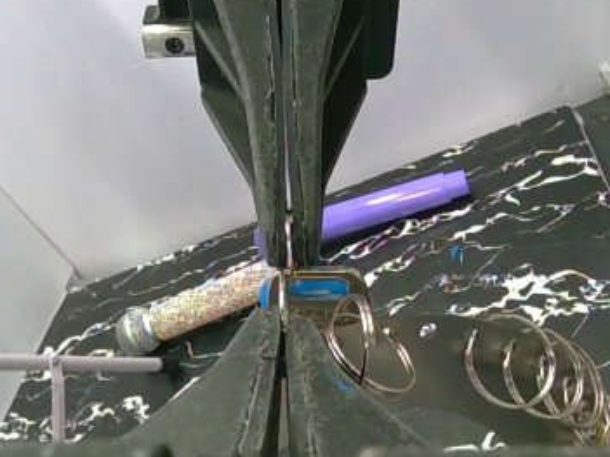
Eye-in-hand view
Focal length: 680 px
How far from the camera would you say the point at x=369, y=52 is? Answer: Depth: 8.1 inches.
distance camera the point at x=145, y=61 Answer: About 29.8 inches from the camera.
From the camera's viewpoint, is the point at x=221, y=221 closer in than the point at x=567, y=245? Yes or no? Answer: no
